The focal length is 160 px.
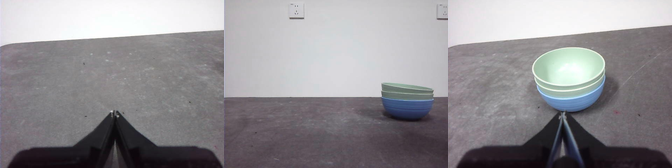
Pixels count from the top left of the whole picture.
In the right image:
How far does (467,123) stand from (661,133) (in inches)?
14.20

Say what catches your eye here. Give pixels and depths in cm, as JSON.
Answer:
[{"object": "blue bowl", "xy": [571, 99], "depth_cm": 26.6}]

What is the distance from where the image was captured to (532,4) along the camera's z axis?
0.718 metres

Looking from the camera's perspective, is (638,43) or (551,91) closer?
(551,91)

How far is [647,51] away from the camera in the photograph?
1.555ft

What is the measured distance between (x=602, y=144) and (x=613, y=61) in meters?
0.413

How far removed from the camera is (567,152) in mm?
106

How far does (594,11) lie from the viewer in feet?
2.208

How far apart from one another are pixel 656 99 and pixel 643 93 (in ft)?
0.088

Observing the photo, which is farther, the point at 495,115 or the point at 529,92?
the point at 529,92

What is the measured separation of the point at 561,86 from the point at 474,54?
0.641 metres

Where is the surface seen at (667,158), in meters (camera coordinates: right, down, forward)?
(0.144, 0.099, 0.210)

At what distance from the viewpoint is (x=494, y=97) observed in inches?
16.04

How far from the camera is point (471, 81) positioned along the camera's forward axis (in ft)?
1.666

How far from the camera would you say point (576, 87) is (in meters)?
0.256

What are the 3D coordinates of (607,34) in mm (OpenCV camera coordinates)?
(196, -205, 666)

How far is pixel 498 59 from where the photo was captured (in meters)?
0.637

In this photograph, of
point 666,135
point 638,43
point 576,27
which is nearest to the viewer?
point 666,135
